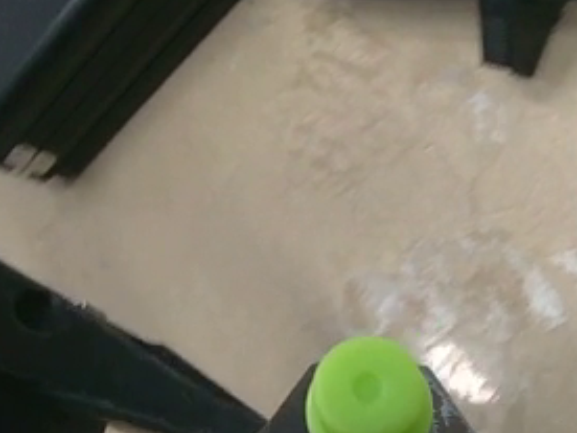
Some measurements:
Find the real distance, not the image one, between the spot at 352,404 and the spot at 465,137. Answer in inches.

8.7 inches

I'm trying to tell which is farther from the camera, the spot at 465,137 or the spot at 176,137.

the spot at 176,137

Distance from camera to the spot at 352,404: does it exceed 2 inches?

yes

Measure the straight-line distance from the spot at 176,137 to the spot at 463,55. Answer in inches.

6.4 inches

